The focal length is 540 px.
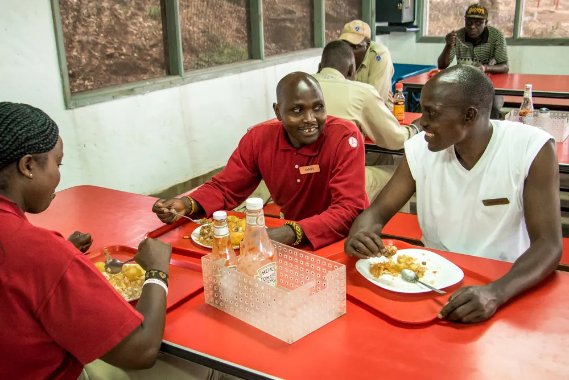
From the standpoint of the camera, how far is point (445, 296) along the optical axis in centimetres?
161

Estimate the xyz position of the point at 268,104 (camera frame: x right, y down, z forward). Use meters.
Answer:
(-0.18, -0.93, 5.86)

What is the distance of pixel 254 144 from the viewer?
2.56 meters

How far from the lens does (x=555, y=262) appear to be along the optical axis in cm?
171

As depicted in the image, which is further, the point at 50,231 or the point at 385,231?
the point at 385,231

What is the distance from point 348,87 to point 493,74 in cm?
311

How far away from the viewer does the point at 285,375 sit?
1304 mm

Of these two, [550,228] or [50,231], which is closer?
[50,231]

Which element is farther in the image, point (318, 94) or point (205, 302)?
point (318, 94)

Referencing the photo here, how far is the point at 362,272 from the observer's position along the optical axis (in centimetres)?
176

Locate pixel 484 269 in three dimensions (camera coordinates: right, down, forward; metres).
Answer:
(0.66, 0.26, 1.78)

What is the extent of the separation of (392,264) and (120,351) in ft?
2.95

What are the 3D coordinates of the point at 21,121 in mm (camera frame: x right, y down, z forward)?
(-650, -169, 1327)

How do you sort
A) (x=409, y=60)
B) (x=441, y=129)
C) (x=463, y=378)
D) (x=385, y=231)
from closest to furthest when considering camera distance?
(x=463, y=378) < (x=441, y=129) < (x=385, y=231) < (x=409, y=60)

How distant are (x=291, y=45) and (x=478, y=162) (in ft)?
15.2

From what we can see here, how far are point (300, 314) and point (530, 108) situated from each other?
268cm

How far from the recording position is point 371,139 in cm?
361

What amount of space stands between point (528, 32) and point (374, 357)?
7650 mm

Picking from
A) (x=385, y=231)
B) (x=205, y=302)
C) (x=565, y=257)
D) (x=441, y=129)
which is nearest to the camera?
(x=205, y=302)

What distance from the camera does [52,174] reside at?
1.41 meters

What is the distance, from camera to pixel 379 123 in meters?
3.50

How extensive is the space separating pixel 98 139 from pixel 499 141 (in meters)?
3.03

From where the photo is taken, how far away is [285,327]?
1.42 meters
